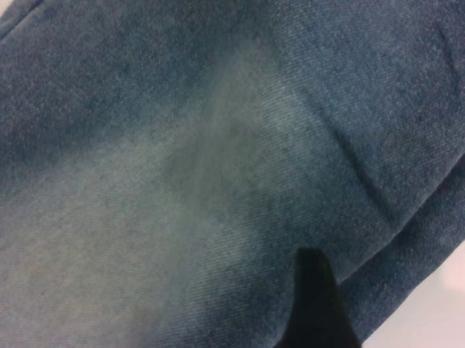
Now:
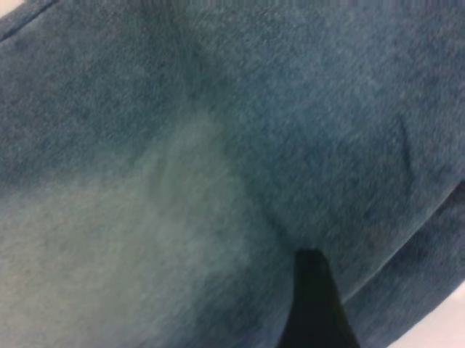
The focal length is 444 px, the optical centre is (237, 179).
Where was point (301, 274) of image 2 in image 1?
on the gripper
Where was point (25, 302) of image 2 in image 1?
out of view
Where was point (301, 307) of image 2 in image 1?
on the gripper
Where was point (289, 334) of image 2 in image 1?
on the gripper
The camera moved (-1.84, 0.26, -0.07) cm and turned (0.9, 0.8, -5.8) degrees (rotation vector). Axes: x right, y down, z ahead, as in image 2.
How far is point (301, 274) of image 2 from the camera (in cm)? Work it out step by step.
Match in image 1: it moves with the camera, so can't triangulate
Depth by eye: about 11.0 cm
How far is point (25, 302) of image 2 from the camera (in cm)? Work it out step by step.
Match in image 1: out of view, so can't triangulate
Depth by eye: about 14.5 cm
